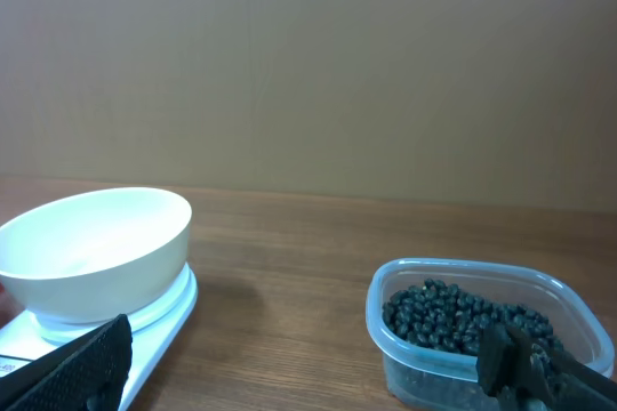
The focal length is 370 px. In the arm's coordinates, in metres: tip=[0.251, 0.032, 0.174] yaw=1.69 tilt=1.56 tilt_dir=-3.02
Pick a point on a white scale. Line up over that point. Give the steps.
White scale: at (30, 337)
Going straight down, the gripper lands: below the image
Offset right in the image ~ -0.244 m
Offset up in the image ~ 0.163 m
Image right, in the arm's axes = (cos(yaw), sin(yaw)) = (cos(1.69), sin(1.69)) = (-0.119, 0.993)
Image up, in the arm's axes = (-sin(yaw), cos(yaw)) = (-0.993, -0.119)
Move = offset right * image right + offset up * image up = -0.244 * (-0.119, 0.993) + 0.163 * (-0.993, -0.119) = (-0.133, -0.262) m
New position = tip + move = (0.251, 0.032) + (-0.133, -0.262) = (0.118, -0.230) m
Length of the move = sqrt((-0.133)**2 + (-0.262)**2) = 0.294 m
Lined up before the move (within 0.02 m)? 0.294 >= 0.02, so no
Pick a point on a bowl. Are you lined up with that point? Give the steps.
Bowl: at (85, 257)
Going straight down, the gripper lands: below the image
Offset right in the image ~ -0.242 m
Offset up in the image ~ 0.254 m
Image right, in the arm's axes = (cos(yaw), sin(yaw)) = (cos(1.69), sin(1.69)) = (-0.119, 0.993)
Image up, in the arm's axes = (-sin(yaw), cos(yaw)) = (-0.993, -0.119)
Move = offset right * image right + offset up * image up = -0.242 * (-0.119, 0.993) + 0.254 * (-0.993, -0.119) = (-0.223, -0.271) m
New position = tip + move = (0.251, 0.032) + (-0.223, -0.271) = (0.028, -0.239) m
Length of the move = sqrt((-0.223)**2 + (-0.271)**2) = 0.351 m
Lined up (within 0.02 m)? 0.351 >= 0.02, so no
